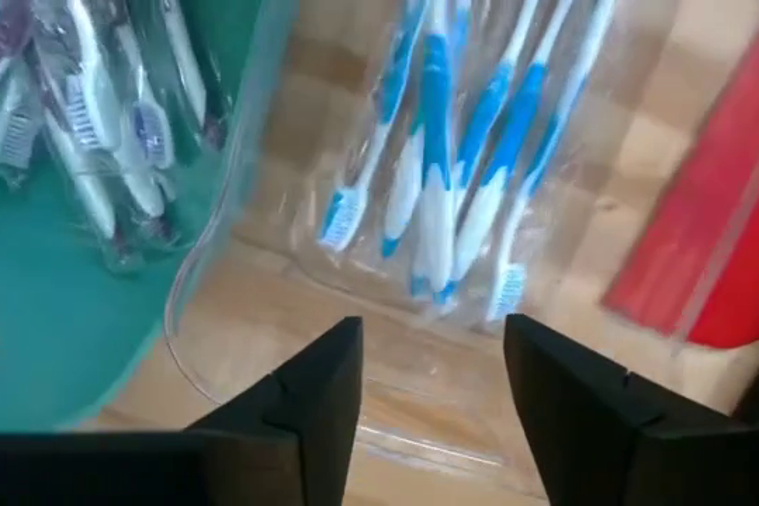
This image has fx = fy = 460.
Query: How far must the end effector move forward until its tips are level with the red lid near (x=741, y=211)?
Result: 12.1 cm
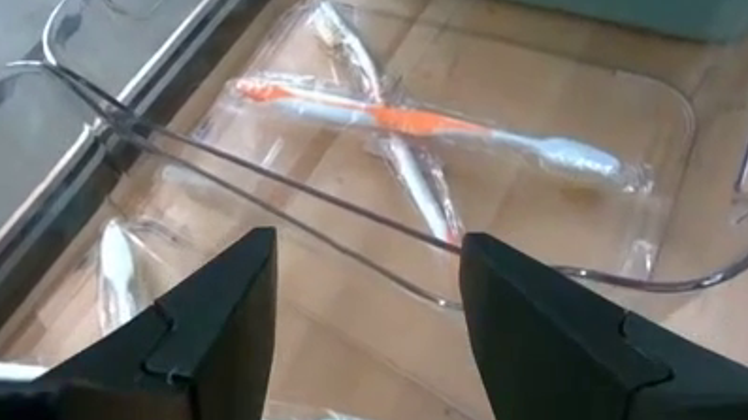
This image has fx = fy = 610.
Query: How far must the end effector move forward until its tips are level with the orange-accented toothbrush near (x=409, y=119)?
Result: 18.3 cm
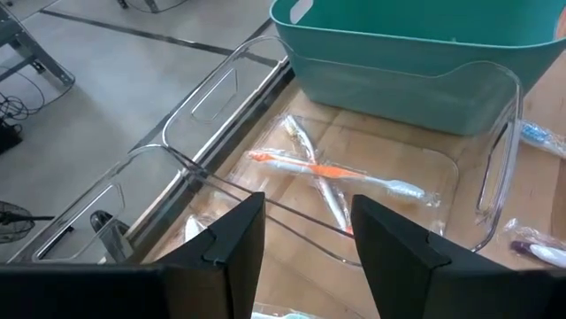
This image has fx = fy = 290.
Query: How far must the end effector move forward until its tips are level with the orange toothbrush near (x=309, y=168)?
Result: 18.8 cm
